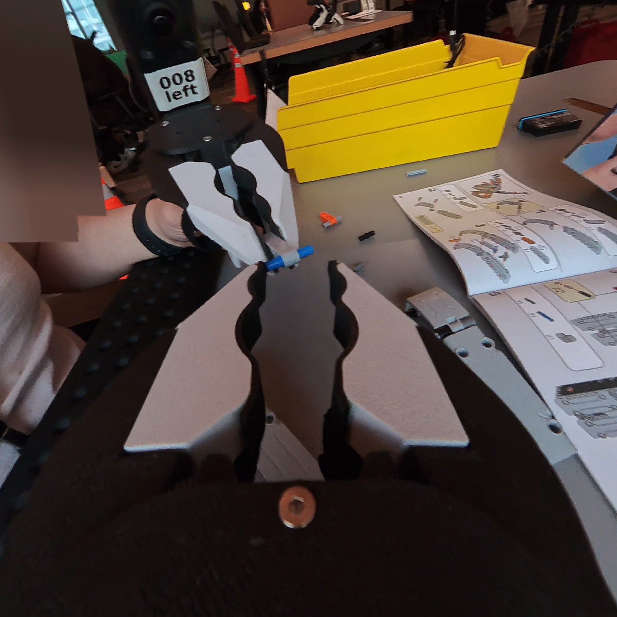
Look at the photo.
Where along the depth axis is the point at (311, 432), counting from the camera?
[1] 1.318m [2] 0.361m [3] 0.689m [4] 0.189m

[4]

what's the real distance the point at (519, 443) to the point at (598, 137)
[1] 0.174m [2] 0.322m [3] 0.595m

[2]

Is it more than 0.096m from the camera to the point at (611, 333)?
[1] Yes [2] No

[1]

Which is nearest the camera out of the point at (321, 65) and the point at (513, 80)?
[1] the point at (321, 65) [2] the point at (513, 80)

[2]

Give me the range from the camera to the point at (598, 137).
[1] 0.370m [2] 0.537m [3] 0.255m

[3]

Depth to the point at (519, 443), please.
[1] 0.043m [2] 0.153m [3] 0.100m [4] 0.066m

[4]

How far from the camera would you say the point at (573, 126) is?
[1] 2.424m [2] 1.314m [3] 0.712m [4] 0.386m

[4]

